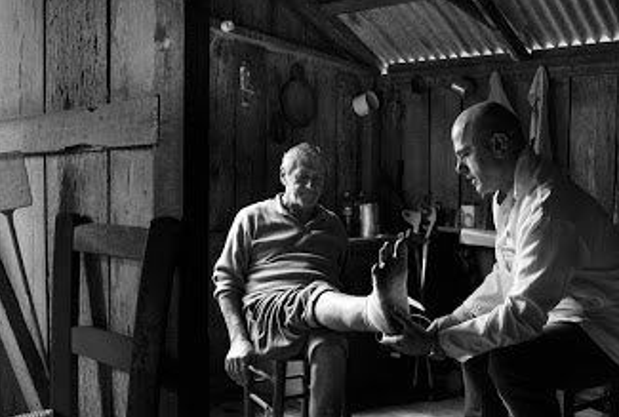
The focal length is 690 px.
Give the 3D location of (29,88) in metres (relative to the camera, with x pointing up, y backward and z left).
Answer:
(0.40, -2.30, 0.92)

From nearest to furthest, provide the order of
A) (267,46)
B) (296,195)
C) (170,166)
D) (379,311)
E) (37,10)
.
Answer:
1. (170,166)
2. (37,10)
3. (379,311)
4. (296,195)
5. (267,46)

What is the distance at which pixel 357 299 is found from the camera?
124 inches

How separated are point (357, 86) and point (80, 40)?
185 inches

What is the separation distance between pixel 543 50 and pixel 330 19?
1888 mm

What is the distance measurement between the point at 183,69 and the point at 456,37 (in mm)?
4700

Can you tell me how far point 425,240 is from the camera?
5365 millimetres

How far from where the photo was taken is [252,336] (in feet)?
11.7

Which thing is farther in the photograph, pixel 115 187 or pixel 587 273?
pixel 587 273

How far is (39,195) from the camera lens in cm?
231

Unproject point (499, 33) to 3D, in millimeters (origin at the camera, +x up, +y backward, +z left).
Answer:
(1437, -5501, -1563)

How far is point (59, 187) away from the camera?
2.19 m

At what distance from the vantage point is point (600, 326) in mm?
2844

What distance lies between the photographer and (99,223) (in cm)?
201

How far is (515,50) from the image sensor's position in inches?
222

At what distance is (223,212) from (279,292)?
1980mm

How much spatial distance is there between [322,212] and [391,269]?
1.39 m

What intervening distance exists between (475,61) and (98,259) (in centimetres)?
475

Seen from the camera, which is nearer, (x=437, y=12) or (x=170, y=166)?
(x=170, y=166)

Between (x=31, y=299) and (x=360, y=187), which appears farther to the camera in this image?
(x=360, y=187)

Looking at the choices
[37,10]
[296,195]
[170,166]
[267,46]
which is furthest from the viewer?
[267,46]

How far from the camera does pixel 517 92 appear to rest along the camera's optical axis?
19.6 ft

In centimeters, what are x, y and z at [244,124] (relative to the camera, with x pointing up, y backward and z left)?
(68, -559, 52)
